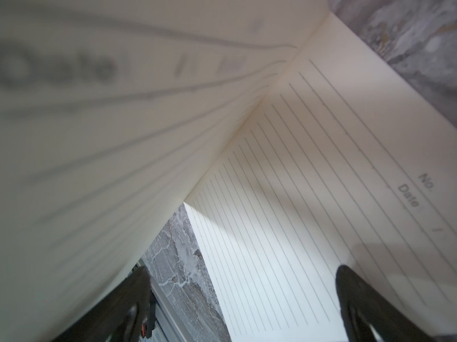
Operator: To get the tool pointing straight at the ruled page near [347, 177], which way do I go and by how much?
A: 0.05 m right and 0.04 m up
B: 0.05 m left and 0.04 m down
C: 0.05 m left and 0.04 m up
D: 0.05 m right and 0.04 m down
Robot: A: 0.05 m right and 0.04 m up
